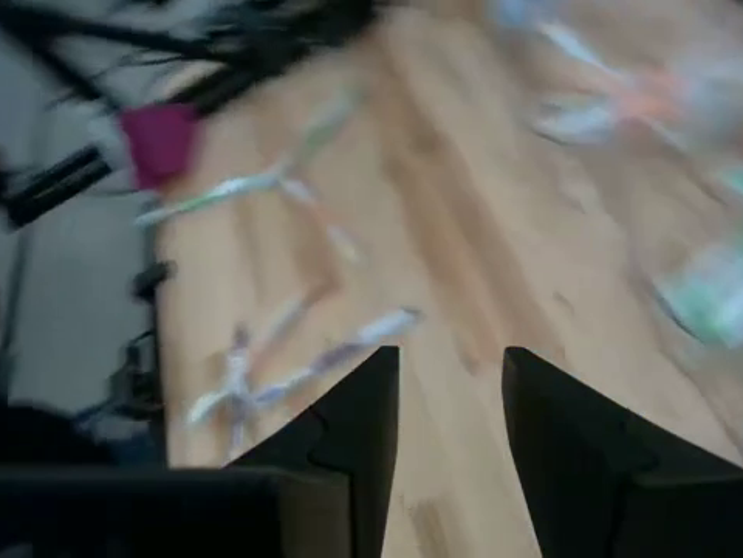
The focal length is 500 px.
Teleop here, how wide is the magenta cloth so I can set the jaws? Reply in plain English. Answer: Edge to edge, the magenta cloth spans 90 millimetres.
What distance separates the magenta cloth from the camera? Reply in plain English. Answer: The estimated depth of the magenta cloth from the camera is 694 millimetres.
